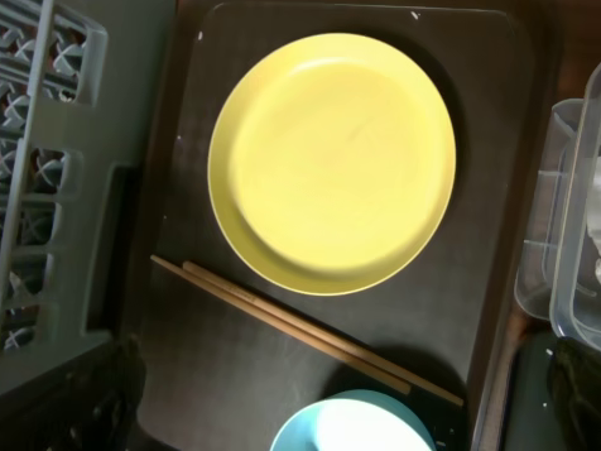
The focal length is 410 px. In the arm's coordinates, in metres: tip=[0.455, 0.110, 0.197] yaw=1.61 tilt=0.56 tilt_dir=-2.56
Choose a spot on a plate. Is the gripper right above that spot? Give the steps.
Plate: pixel (332, 156)
Spot straight below the gripper: (429, 284)
Offset right in the picture ~ -0.071 m
Offset up in the picture ~ 0.093 m
Picture right, in the arm's axes = (cos(yaw), sin(yaw)) = (cos(1.61), sin(1.61)) = (-0.039, 0.999)
Picture up, in the arm's axes = (-sin(yaw), cos(yaw)) = (-0.999, -0.039)
Move = offset right * picture right + offset up * picture up = -0.071 * (-0.039, 0.999) + 0.093 * (-0.999, -0.039) = (-0.090, -0.075) m
New position = tip + move = (0.455, 0.110) + (-0.090, -0.075) = (0.365, 0.035) m
Distance to move = sqrt((-0.090)**2 + (-0.075)**2) = 0.117 m
Lined up (within 0.02 m)? 0.117 >= 0.02, so no
